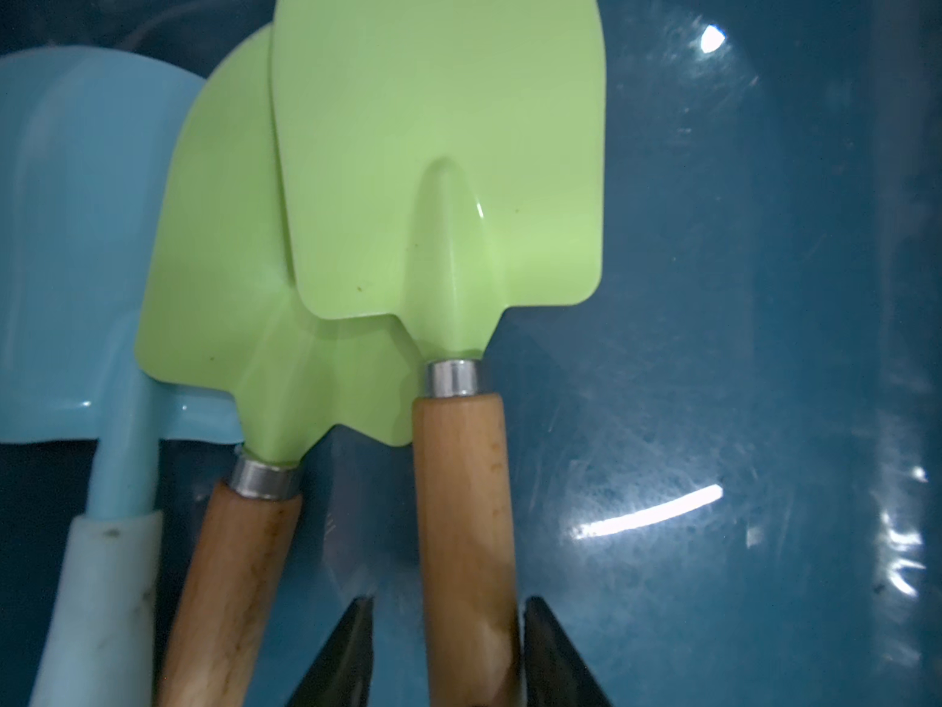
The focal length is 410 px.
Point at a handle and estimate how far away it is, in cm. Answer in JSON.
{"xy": [458, 608], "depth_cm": 7.9}
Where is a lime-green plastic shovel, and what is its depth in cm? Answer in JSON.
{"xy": [227, 332], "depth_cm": 9.6}
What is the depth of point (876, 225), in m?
0.10
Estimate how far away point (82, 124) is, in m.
0.09
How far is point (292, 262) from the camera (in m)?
0.09
